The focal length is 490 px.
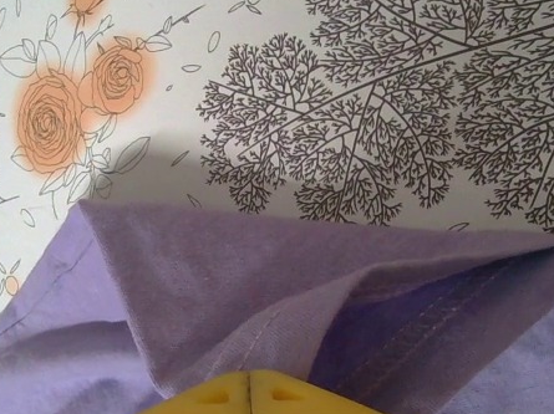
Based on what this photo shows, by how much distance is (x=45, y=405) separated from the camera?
191mm

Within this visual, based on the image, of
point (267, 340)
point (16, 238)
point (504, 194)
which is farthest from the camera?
point (16, 238)

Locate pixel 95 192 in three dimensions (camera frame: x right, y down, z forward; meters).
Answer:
(-0.073, -0.006, 0.191)

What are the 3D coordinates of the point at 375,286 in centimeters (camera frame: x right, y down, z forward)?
(2.6, 2.1, 12.9)

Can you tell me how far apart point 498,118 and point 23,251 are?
194 millimetres

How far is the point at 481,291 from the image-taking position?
0.127 meters

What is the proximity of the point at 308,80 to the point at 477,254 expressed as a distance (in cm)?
7.1

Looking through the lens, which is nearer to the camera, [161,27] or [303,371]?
[303,371]

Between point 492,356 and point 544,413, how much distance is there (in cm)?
2.0

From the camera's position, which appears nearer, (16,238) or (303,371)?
(303,371)

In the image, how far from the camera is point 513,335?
119 millimetres

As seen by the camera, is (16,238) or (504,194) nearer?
(504,194)

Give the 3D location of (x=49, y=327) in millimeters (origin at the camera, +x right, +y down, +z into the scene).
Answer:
(-95, 50, 195)

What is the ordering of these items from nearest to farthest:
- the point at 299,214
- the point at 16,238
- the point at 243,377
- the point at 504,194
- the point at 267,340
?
the point at 243,377 < the point at 267,340 < the point at 504,194 < the point at 299,214 < the point at 16,238

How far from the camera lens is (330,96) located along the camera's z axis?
0.493ft

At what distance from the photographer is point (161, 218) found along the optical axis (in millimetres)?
160

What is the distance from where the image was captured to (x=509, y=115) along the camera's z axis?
5.15 inches

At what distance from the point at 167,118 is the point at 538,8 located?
0.387 feet

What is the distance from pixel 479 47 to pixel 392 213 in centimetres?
5.0

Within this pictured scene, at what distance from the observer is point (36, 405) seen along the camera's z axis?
19.2cm

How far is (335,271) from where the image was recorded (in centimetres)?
13.7

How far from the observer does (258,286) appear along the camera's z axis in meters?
0.142

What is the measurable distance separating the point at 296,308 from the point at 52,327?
12.7 centimetres
